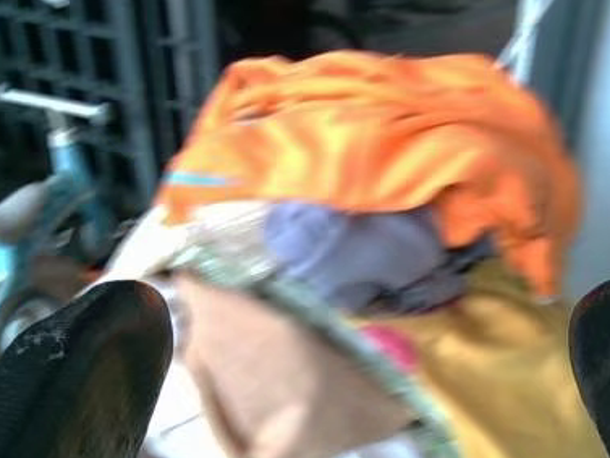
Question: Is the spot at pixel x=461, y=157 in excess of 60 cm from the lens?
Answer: no

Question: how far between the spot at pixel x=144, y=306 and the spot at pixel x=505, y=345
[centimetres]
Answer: 30.7 cm

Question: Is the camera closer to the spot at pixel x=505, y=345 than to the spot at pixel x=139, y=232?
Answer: yes

